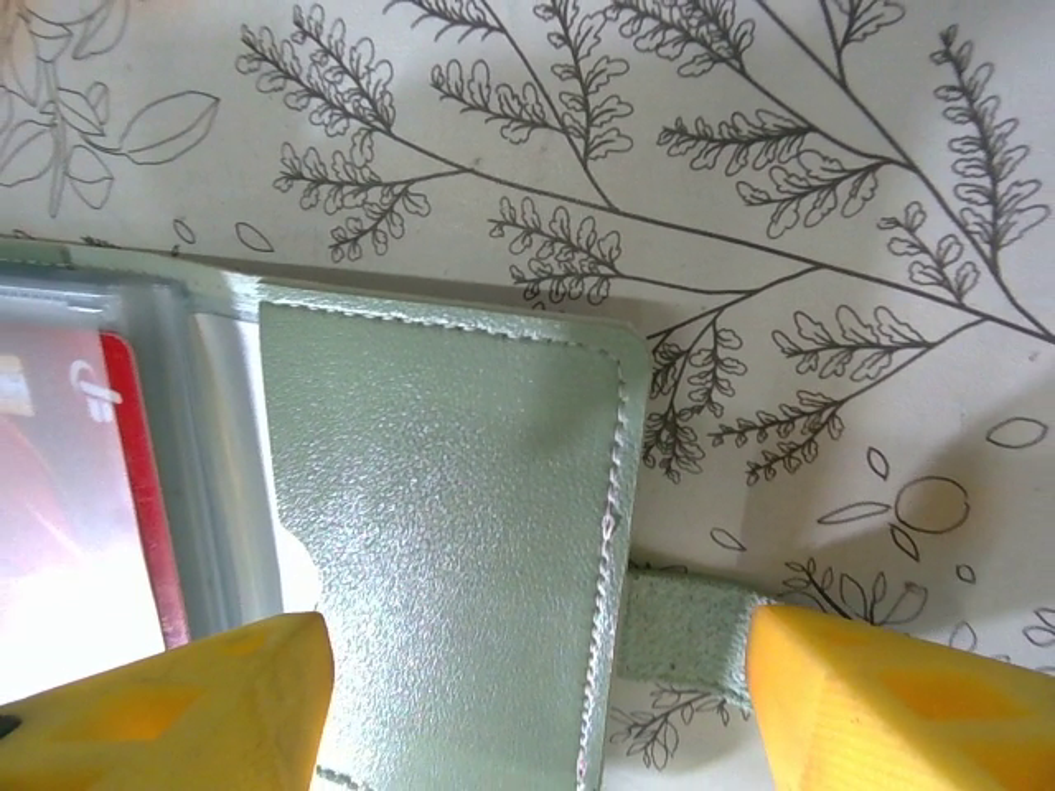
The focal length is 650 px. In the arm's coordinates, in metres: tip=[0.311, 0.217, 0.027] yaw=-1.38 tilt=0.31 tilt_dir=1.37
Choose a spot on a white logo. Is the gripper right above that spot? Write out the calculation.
White logo: at (101, 399)
Where the gripper would land: (554, 606)
Error right in the picture ≈ -0.077 m
Error up in the picture ≈ 0.030 m
Picture right, in the arm's axes = (cos(yaw), sin(yaw)) = (cos(-1.38), sin(-1.38)) = (0.190, -0.982)
Picture up, in the arm's axes = (-sin(yaw), cos(yaw)) = (0.982, 0.190)
Move = error right * picture right + error up * picture up = -0.077 * (0.190, -0.982) + 0.030 * (0.982, 0.190) = (0.015, 0.081) m
Goal = tip + move = (0.311, 0.217) + (0.015, 0.081) = (0.326, 0.298) m
Length of the move = sqrt(0.015^2 + 0.081^2) = 0.082 m
Lined up (within 0.02 m)? 0.082 >= 0.02, so no
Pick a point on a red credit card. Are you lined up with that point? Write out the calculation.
Red credit card: at (89, 585)
Where the gripper would land: (554, 606)
Error right in the picture ≈ -0.094 m
Error up in the picture ≈ -0.010 m, ignoring height (the point only appears above the landing spot because of the viewpoint)
Picture right, in the arm's axes = (cos(yaw), sin(yaw)) = (cos(-1.38), sin(-1.38)) = (0.190, -0.982)
Picture up, in the arm's axes = (-sin(yaw), cos(yaw)) = (0.982, 0.190)
Move = error right * picture right + error up * picture up = -0.094 * (0.190, -0.982) + (-0.010) * (0.982, 0.190) = (-0.028, 0.090) m
Goal = tip + move = (0.311, 0.217) + (-0.028, 0.090) = (0.283, 0.307) m
Length of the move = sqrt((-0.028)^2 + 0.090^2) = 0.094 m
Lined up (within 0.02 m)? 0.094 >= 0.02, so no
